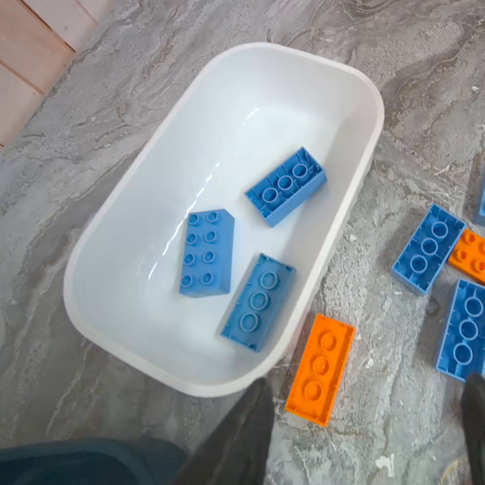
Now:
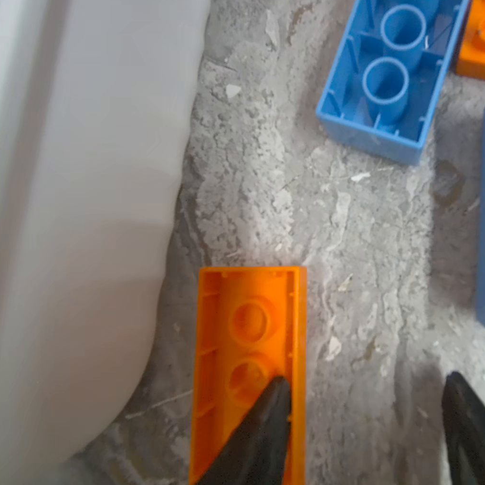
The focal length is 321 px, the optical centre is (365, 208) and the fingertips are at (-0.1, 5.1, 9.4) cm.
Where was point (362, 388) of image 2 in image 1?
[378, 384]
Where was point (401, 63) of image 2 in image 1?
[426, 258]
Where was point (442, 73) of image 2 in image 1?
[441, 265]
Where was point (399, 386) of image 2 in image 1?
[394, 388]
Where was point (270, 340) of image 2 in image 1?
[333, 351]
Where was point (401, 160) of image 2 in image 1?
[416, 293]
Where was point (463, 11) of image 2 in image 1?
[453, 244]
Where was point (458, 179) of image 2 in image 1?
[438, 307]
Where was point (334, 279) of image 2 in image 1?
[377, 333]
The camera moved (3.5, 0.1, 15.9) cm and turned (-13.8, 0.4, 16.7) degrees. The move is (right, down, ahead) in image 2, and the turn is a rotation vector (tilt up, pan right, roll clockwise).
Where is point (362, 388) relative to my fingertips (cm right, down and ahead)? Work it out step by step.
Match in image 1: (378, 384)
Lens distortion: small, but non-square pixels can throw off triangulation
Estimated depth ≈ 10.3 cm
Right of the camera ≈ -0.1 cm
Down from the camera ≈ 5.4 cm
Offset = (right, down, depth) - fingertips = (-0.1, 5.4, 10.3) - (-0.1, 5.1, 9.4) = (0.0, 0.3, 0.9) cm
Would closing now pinch that exact spot? maybe
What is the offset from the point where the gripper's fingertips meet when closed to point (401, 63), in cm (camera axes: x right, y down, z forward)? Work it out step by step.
Match in image 1: (426, 258)
Lens distortion: small, but non-square pixels can throw off triangulation
Estimated depth ≈ 9.8 cm
Right of the camera ≈ 1.1 cm
Down from the camera ≈ -4.1 cm
Offset = (right, down, depth) - fingertips = (1.1, -4.1, 9.8) - (-0.1, 5.1, 9.4) = (1.2, -9.2, 0.4) cm
Would closing now pinch that exact spot? no
